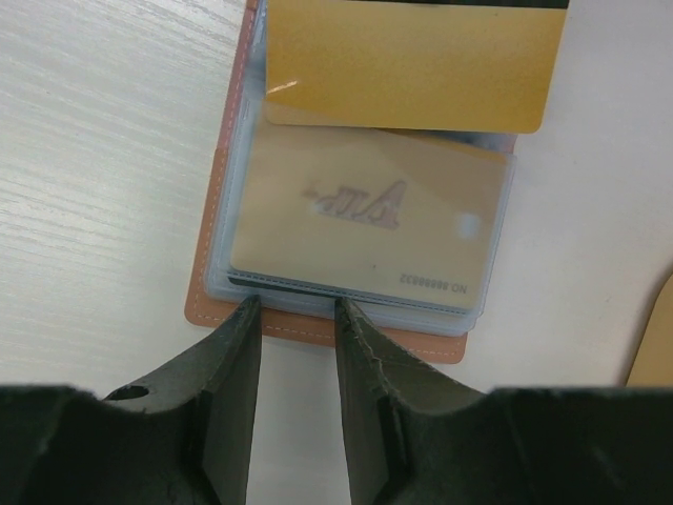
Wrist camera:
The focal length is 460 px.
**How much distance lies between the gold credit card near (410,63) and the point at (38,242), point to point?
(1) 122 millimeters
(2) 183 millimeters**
1

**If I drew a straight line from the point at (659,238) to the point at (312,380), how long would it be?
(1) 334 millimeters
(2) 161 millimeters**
2

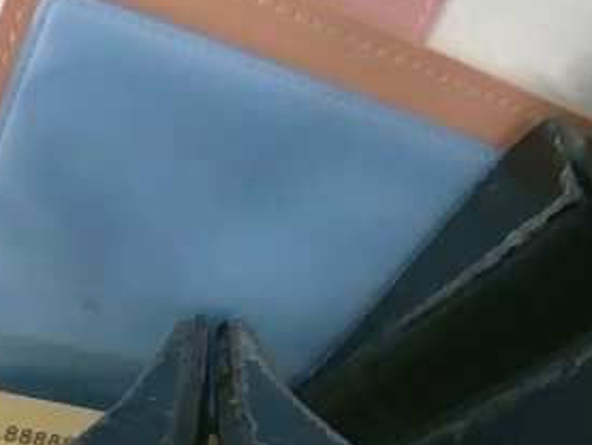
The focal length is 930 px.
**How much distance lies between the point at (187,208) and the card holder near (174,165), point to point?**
8 millimeters

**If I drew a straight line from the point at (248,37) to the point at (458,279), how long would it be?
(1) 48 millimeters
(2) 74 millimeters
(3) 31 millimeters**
1

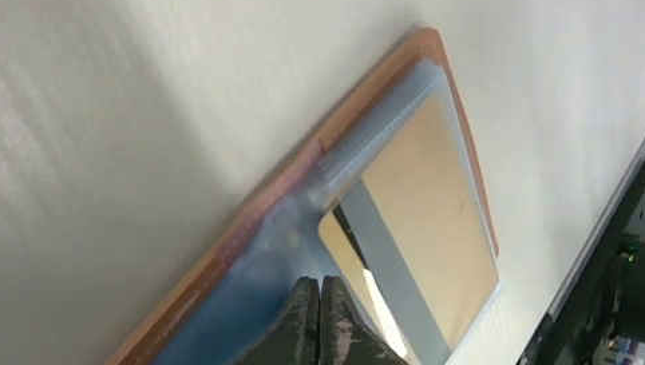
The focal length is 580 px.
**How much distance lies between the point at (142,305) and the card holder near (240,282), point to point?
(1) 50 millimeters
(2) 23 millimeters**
2

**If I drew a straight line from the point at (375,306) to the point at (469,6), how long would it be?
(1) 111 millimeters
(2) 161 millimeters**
1

